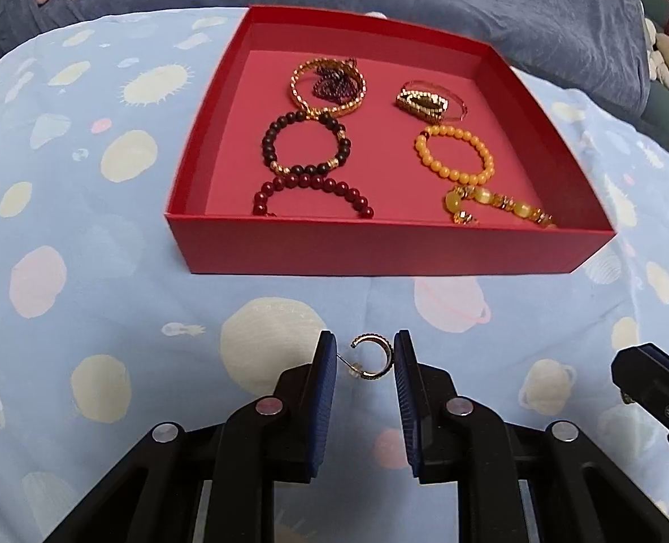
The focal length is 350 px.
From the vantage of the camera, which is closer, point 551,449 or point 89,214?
point 551,449

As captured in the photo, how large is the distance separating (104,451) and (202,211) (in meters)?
0.135

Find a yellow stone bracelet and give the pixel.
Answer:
[499, 202]

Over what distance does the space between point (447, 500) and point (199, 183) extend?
199 mm

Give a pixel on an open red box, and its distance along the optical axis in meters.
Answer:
[380, 248], 0.154 meters

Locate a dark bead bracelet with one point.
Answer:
(307, 143)

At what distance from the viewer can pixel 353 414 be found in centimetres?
14.6

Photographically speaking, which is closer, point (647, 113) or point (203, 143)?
point (203, 143)

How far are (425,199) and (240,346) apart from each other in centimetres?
14.1

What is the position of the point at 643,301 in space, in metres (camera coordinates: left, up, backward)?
(-0.251, -0.030, -0.200)

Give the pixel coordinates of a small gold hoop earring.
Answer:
(376, 359)

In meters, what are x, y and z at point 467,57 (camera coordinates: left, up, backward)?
(-0.131, 0.216, -0.285)

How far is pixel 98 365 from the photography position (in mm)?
136

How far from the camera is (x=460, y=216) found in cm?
20.3

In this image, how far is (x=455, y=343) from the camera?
169 millimetres

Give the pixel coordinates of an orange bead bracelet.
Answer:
(455,154)

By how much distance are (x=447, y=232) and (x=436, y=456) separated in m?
0.100

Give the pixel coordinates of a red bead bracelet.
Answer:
(315, 191)

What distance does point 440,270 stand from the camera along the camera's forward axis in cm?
17.8

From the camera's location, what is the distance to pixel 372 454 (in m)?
0.138

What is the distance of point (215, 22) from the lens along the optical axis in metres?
0.309

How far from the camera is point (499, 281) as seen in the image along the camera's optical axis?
7.48 inches

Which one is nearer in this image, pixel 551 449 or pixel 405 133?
pixel 551 449
